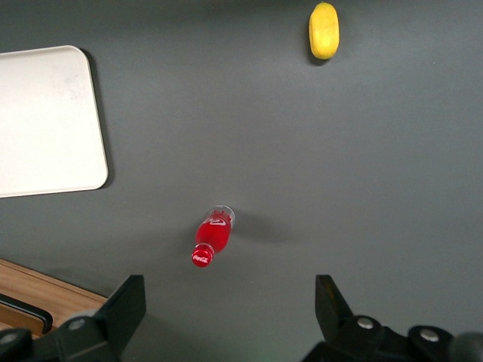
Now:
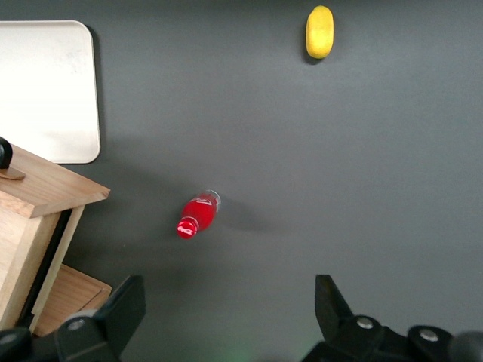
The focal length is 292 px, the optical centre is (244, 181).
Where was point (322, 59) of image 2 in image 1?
[329, 60]
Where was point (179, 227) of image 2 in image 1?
[194, 256]
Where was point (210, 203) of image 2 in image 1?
[223, 222]
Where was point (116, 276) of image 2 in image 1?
hidden
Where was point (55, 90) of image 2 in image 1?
[57, 117]
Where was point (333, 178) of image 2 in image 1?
[351, 183]
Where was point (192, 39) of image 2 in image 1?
[190, 52]
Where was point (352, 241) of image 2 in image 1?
[376, 246]
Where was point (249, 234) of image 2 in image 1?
[267, 247]
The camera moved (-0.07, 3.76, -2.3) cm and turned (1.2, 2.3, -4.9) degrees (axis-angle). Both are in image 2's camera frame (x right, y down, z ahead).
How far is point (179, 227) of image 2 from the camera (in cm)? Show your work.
In image 1: (194, 256)
Lens distortion: small
Corrected for the turn = (194, 256) rotated by (-1.2, -2.3, 4.9) degrees = (175, 258)
Parallax in y = 258 - 227 = 31 px
Pixels from centre = 258 - 181 = 77 px
Depth = (focal length * move down - pixels from centre * move ahead) / parallax = (292 * 3.76 - 77 * (-2.3)) / 31 = (1097.92 - (-177.1)) / 31 = 1275.02 / 31 = 41.1 cm
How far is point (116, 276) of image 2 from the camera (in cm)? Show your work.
In image 1: hidden, so can't triangulate
Depth by eye ≈ 63.0 cm
